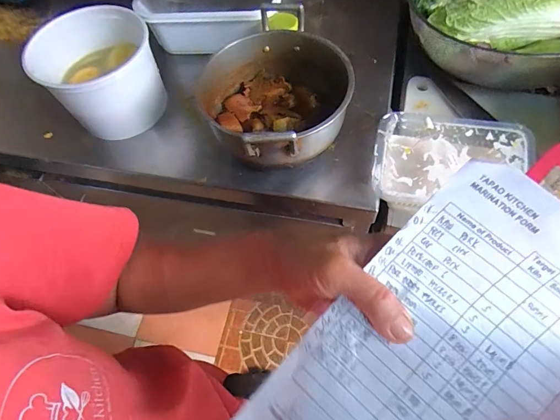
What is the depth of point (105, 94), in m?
0.472
